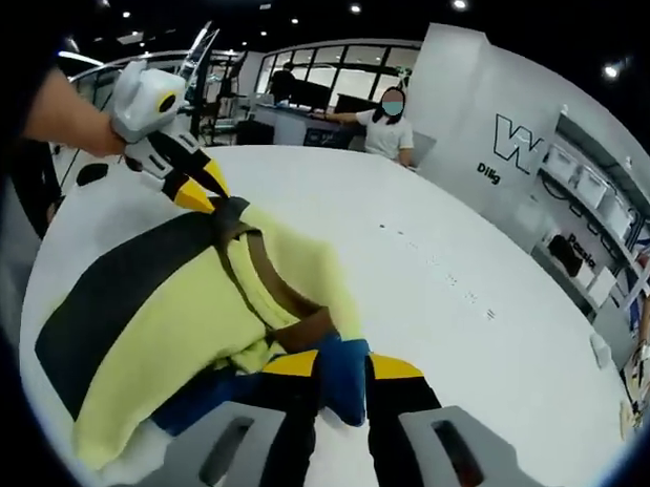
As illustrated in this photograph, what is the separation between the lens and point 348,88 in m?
3.359

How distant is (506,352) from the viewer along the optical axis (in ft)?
0.633

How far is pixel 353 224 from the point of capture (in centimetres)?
34.7

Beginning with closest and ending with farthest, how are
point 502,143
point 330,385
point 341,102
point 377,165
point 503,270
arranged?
point 330,385, point 503,270, point 377,165, point 502,143, point 341,102

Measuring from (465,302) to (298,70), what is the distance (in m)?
5.828

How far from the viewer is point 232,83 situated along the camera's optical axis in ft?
7.020

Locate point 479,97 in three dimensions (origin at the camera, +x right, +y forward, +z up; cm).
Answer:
(162.8, 156.8, 162.8)

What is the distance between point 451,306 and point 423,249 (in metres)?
0.124

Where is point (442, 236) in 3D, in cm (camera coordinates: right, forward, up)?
(24.0, 41.1, 1.6)

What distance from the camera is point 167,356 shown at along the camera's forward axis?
0.100 m

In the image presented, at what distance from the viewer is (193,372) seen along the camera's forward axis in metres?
0.099

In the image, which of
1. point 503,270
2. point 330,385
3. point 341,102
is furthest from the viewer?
point 341,102

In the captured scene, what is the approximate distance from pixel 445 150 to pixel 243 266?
2.608 m

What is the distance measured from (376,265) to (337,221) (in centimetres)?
9.9

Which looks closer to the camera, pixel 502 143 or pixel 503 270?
pixel 503 270

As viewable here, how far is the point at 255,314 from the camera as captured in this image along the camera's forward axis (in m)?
0.154

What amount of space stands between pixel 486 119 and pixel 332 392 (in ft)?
8.770

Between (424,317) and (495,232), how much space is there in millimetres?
615

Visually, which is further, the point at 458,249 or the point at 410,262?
the point at 458,249

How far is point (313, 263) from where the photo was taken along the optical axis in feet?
0.615

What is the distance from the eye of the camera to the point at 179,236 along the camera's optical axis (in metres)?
0.204

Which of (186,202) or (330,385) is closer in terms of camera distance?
(330,385)

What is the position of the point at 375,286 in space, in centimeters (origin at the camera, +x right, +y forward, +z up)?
(5.7, 24.4, -4.8)
